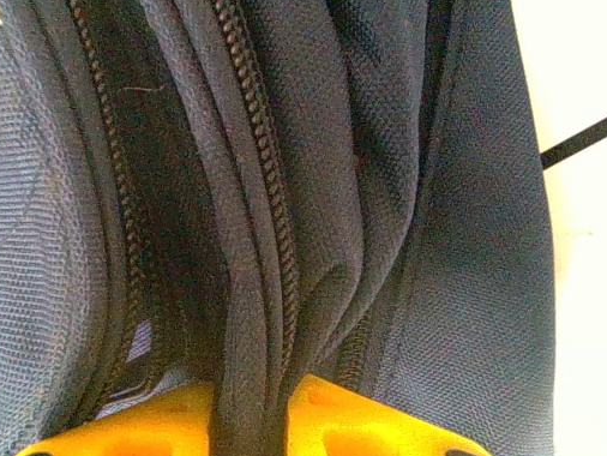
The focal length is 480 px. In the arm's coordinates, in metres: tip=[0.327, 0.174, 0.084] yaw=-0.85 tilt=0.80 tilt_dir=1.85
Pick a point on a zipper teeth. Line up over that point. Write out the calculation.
Zipper teeth: pixel (262, 149)
Going straight down, the gripper lands at: (330, 355)
Gap right in the picture ≈ 0.012 m, ignoring height (the point only appears left of the landing spot because of the viewpoint)
Gap up in the picture ≈ 0.049 m
Picture right, in the arm's axes = (cos(yaw), sin(yaw)) = (cos(-0.85), sin(-0.85)) = (0.660, -0.751)
Picture up, in the arm's axes = (-sin(yaw), cos(yaw)) = (0.751, 0.660)
Move = gap right × picture right + gap up × picture up = 0.012 × (0.660, -0.751) + 0.049 × (0.751, 0.660) = (0.045, 0.023) m
New position = tip + move = (0.327, 0.174) + (0.045, 0.023) = (0.372, 0.197) m
Distance to move = √(0.045² + 0.023²) = 0.051 m
Already lined up (within 0.02 m)? 0.051 ≥ 0.02, so no
